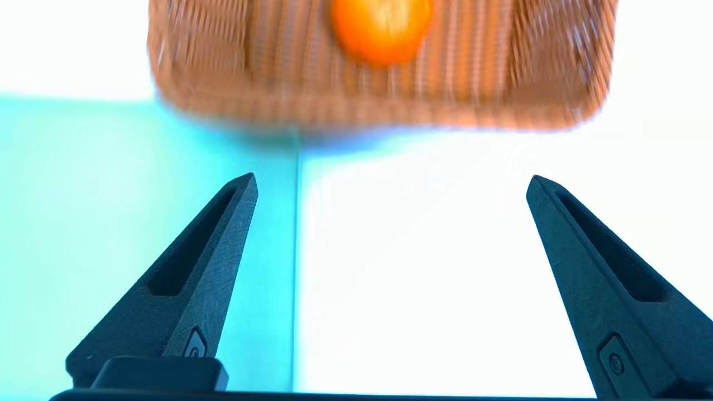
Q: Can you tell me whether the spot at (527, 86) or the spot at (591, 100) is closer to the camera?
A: the spot at (591, 100)
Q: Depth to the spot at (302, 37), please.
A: 12.3 inches
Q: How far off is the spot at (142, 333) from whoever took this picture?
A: 2.6 inches
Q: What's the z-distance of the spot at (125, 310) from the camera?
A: 2.7 inches
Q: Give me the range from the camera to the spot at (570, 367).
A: 12.4 inches
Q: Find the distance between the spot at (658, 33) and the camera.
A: 12.7 inches
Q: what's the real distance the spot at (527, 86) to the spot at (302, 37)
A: 7.6 inches
